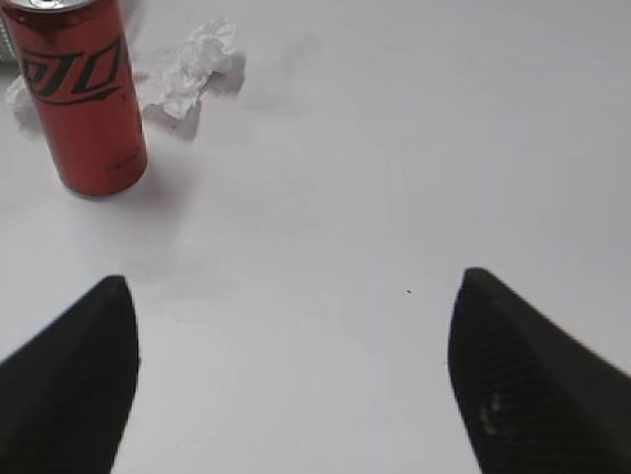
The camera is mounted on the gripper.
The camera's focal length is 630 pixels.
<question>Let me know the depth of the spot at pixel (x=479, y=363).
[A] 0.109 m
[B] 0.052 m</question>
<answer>[A]</answer>
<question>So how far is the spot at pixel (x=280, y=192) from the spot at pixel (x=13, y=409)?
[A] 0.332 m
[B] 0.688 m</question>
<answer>[A]</answer>
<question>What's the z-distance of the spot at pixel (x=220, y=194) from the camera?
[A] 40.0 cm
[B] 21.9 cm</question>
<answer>[A]</answer>
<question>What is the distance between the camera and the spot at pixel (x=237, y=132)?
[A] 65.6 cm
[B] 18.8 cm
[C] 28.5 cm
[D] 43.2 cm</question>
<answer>[D]</answer>
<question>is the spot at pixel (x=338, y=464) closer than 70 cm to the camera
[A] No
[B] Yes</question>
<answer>[B]</answer>
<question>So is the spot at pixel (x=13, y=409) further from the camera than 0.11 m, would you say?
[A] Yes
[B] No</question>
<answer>[B]</answer>
